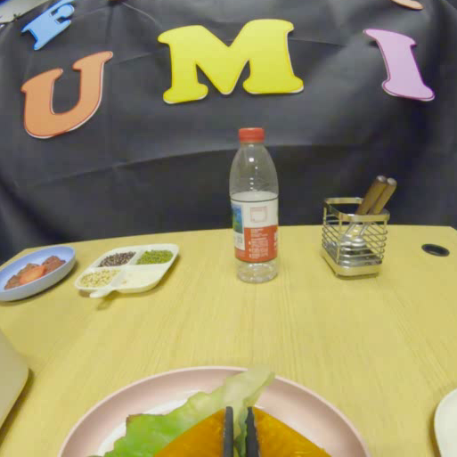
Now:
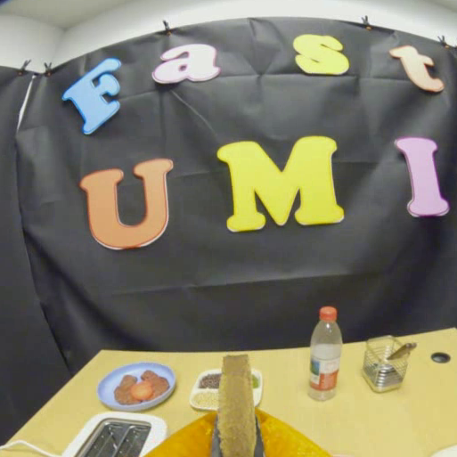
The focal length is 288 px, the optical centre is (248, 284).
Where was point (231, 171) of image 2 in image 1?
[171, 49]
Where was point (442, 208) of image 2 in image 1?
[425, 94]
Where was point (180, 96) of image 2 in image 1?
[130, 5]
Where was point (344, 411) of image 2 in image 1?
[291, 300]
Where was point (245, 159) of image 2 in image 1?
[187, 38]
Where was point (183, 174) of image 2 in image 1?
[121, 60]
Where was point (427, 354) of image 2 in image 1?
[416, 244]
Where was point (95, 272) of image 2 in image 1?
[23, 164]
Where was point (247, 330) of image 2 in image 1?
[185, 211]
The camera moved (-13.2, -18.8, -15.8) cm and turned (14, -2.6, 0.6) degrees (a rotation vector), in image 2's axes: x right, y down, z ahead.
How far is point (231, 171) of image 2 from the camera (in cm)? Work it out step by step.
In image 1: (171, 49)
Lens distortion: too large to triangulate
Depth ≈ 79.9 cm
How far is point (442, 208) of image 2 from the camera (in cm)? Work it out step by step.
In image 1: (425, 94)
Lens distortion: too large to triangulate
Depth ≈ 77.3 cm
